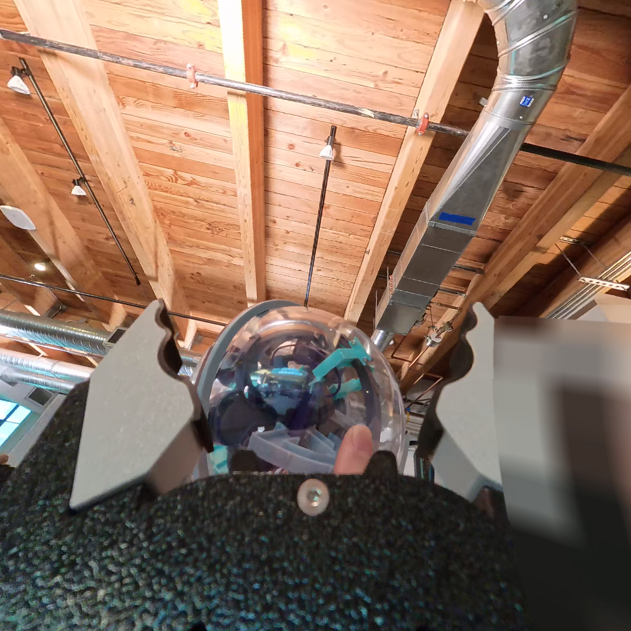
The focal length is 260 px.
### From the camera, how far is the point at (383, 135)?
206 cm

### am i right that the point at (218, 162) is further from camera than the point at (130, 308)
no

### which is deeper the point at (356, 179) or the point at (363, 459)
the point at (356, 179)

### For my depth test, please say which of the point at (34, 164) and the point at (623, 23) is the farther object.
the point at (34, 164)

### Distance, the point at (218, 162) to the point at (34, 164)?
207 cm

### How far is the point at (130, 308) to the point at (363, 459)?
541 cm

